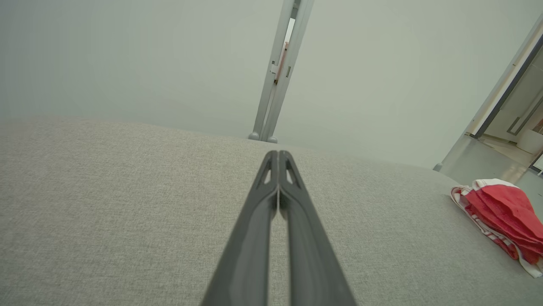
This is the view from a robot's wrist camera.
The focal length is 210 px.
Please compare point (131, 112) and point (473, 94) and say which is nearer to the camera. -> point (131, 112)
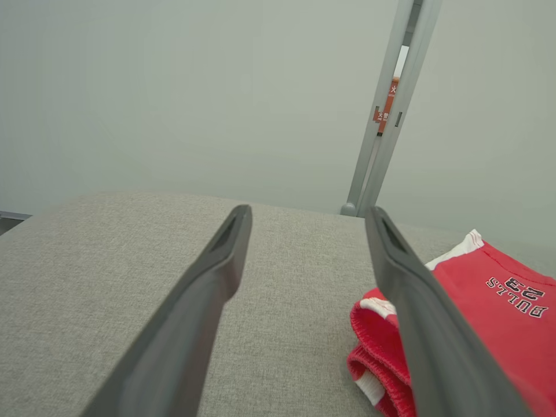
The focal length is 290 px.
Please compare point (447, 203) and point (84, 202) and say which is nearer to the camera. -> point (84, 202)
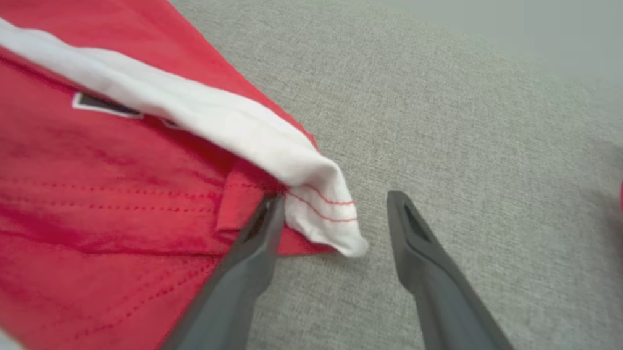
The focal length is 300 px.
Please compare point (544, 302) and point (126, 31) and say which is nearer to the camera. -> point (544, 302)
